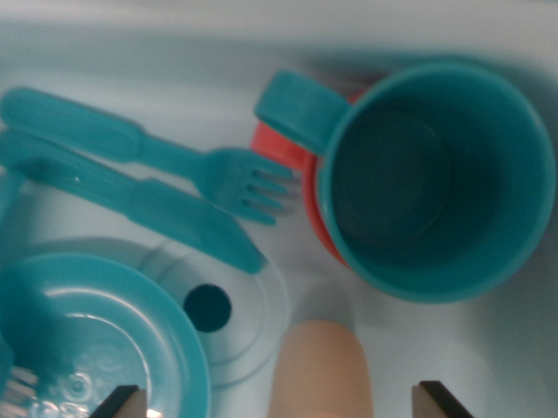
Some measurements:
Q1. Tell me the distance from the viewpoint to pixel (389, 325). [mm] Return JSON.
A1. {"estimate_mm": 194}

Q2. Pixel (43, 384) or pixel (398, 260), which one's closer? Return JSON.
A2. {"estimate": "pixel (398, 260)"}

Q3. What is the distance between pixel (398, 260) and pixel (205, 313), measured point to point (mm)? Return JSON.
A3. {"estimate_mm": 78}

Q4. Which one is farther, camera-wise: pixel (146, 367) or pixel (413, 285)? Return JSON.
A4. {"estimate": "pixel (146, 367)"}

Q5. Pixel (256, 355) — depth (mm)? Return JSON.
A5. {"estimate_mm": 197}

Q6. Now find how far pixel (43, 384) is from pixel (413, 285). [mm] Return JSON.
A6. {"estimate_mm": 139}

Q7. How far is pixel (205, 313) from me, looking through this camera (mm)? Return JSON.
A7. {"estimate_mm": 198}

